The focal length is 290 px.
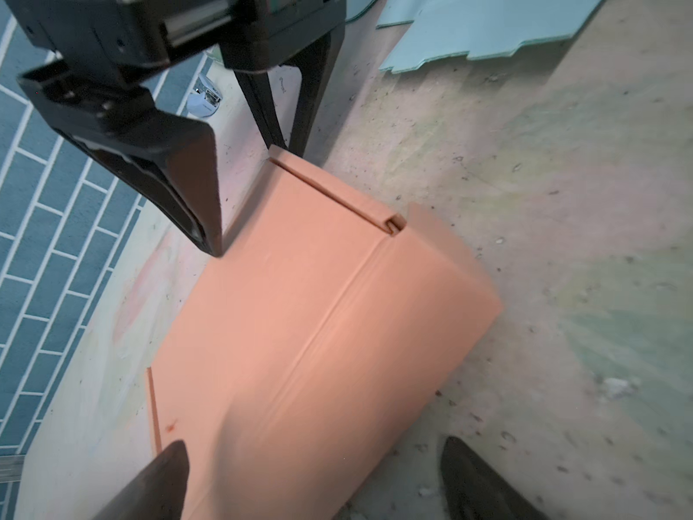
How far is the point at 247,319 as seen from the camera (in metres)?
0.12

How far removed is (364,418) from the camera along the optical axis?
9.5cm

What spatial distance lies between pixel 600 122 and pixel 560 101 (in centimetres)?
1.7

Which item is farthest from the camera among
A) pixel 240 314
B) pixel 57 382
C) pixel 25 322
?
pixel 57 382

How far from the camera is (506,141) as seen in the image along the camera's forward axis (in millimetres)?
129

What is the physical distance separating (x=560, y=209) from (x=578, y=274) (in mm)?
22

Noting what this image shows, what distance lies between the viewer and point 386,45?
20.1 cm

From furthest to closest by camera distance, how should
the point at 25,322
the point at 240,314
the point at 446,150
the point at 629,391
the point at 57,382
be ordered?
the point at 57,382 > the point at 25,322 > the point at 446,150 > the point at 240,314 > the point at 629,391

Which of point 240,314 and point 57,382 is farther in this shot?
point 57,382

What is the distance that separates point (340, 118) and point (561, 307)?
0.537 ft

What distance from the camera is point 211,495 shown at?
0.09 meters

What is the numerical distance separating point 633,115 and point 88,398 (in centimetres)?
55.4

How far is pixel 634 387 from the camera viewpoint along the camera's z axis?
0.08 m

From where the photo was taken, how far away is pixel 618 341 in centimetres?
8.8

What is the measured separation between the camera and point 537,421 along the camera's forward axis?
9.0cm

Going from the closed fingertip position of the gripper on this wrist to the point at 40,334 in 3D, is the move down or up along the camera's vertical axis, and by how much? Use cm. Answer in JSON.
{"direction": "down", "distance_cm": 6.9}

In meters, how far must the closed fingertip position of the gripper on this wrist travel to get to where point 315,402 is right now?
0.02

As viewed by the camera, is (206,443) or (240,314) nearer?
(206,443)

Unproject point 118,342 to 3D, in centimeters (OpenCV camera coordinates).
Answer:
(-30.4, 10.1, 34.6)

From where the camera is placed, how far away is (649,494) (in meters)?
0.07

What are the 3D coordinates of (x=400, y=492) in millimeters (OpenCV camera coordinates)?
(19, 78, 101)

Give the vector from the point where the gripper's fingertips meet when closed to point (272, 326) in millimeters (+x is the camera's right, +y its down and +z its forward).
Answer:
(-16, -35, 16)

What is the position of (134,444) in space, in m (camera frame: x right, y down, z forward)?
(-0.191, 0.154, 0.229)

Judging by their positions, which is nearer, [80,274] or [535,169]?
[535,169]

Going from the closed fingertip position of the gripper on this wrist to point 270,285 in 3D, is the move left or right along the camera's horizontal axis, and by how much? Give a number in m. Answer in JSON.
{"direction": "left", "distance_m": 0.020}

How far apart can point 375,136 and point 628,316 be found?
0.13 metres

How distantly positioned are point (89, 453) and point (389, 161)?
0.43 m
